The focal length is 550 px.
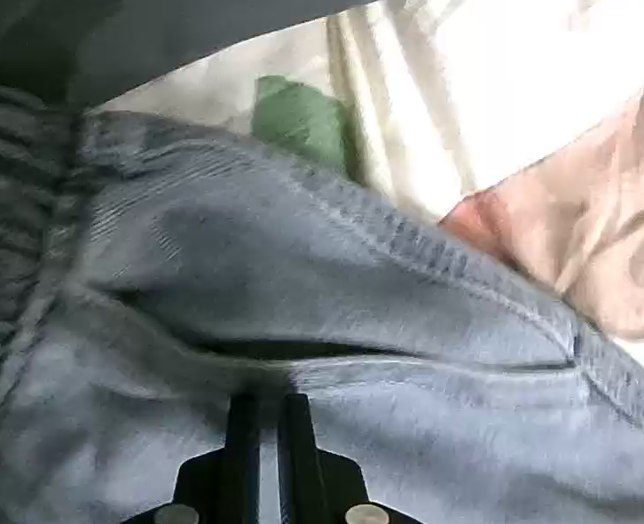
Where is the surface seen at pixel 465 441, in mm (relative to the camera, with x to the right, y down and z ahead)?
(42, 51, 147)

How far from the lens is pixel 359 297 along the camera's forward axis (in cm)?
13.5

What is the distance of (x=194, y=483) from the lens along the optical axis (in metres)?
0.093

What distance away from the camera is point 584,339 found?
157mm

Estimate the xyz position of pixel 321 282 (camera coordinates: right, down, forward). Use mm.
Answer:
(0, 5, 133)

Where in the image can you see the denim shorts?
[440,440]

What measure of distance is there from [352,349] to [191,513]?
6.4 centimetres

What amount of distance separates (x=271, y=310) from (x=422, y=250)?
0.136 feet

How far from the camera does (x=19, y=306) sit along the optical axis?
0.117m

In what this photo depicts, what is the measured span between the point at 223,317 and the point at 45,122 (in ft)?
0.215

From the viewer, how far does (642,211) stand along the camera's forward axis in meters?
0.191

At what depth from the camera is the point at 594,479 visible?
161 mm

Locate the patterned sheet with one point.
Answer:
(573, 76)

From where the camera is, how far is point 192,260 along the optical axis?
0.128 meters

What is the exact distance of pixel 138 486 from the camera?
119 millimetres
